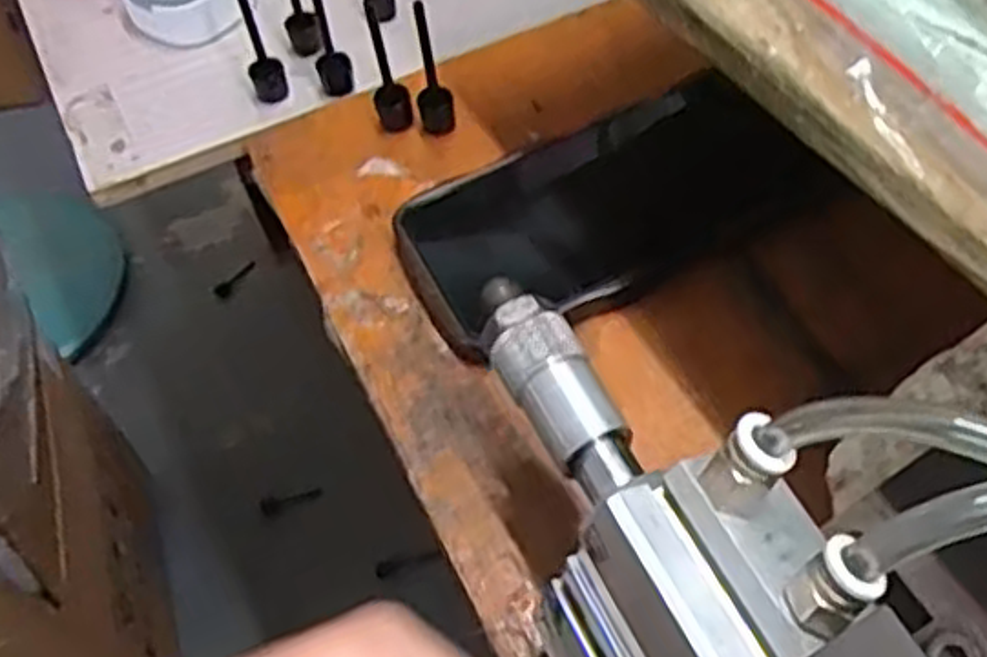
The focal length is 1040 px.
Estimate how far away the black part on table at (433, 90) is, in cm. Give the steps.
Endpoints: (415, 2), (442, 137)
Real span ~ 5.6 cm
Span in pixels = sqrt((442 - 415)**2 + (137 - 2)**2) = 138 px
Depth = focal length * real span / span in pixels = 1040 * 5.6 / 138 = 42.2 cm
